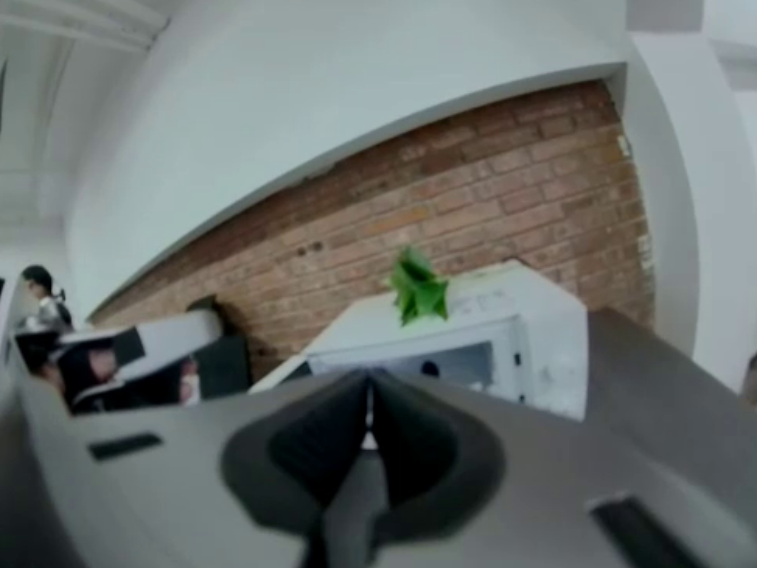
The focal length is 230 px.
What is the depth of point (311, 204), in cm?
76.2
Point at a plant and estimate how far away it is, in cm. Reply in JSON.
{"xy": [417, 285], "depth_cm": 38.1}
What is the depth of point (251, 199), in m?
0.733
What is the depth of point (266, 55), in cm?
60.2
